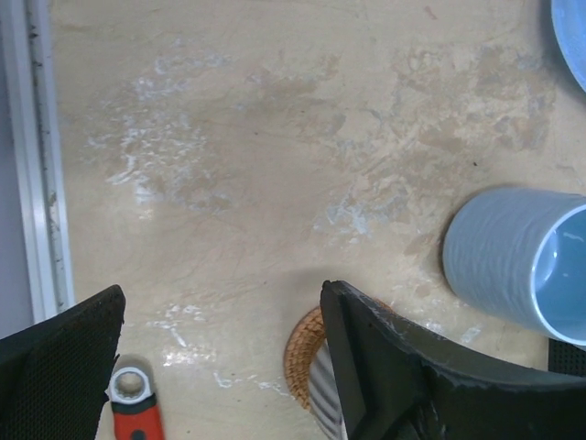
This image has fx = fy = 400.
[request] right shift needed to reach the mug at (538, 243)?
[reply] Yes
[request] Give the along-axis distance from the fingertip plane to the mug at (538, 243). [millimetres] Digits only.
[reply] 69
